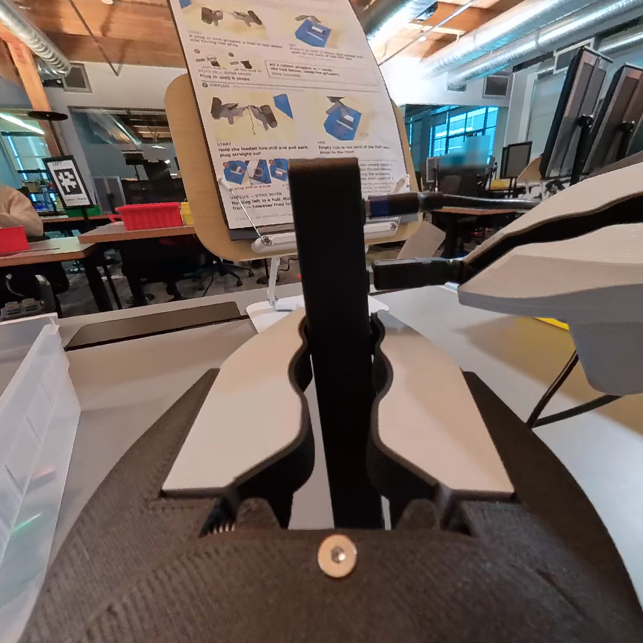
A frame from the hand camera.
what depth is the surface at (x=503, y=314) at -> I'd say 49.2 cm.
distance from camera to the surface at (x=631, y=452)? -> Maybe 22.8 cm.
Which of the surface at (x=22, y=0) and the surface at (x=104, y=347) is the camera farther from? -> The surface at (x=22, y=0) is deeper.
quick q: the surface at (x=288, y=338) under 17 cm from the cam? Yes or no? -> Yes
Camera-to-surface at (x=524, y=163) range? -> Roughly 311.0 cm.
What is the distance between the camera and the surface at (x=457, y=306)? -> Around 54.8 cm.
